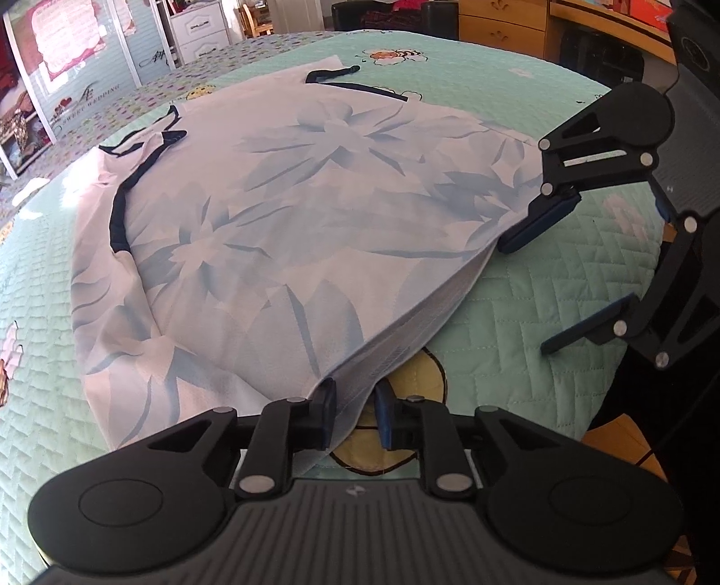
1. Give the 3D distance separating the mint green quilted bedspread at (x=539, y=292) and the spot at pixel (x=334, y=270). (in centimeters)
approximately 12.7 cm
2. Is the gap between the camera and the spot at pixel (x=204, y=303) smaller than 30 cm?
yes
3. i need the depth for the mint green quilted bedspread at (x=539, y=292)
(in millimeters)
approximately 180 mm
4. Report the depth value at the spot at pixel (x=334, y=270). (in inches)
approximately 8.1 in
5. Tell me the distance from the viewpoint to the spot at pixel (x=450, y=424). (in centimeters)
approximately 8.9 cm
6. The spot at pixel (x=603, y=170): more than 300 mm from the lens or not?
no
